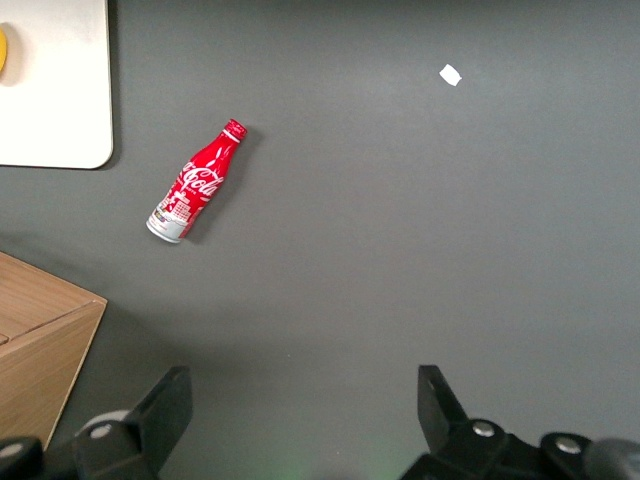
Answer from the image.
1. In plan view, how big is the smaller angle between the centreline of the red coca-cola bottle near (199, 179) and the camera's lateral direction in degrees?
53
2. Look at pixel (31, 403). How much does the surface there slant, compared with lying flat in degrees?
87
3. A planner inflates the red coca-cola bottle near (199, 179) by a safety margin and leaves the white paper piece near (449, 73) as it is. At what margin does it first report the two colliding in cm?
29
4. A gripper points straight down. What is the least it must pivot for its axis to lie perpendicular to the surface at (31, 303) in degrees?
89
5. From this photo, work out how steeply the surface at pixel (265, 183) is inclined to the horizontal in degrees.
0
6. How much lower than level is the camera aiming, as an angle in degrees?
83
